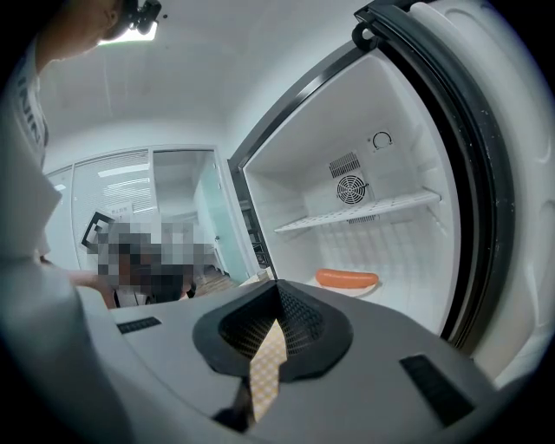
- the surface at 216,238/the surface at 364,134 closer to camera: The surface at 364,134.
- proximity winner the surface at 297,205 vs the round white plate at 359,290: The round white plate at 359,290.
- the surface at 347,229 depth estimate: 0.358 metres.
- direct distance the surface at 221,192–the round white plate at 359,290: 1.750 metres.
- depth excess of the surface at 299,254 over the surface at 251,160: 0.099 metres.
- camera depth of the surface at 221,192: 1.636 metres.
- spatial distance the surface at 251,160 to the surface at 347,229: 0.318 metres.
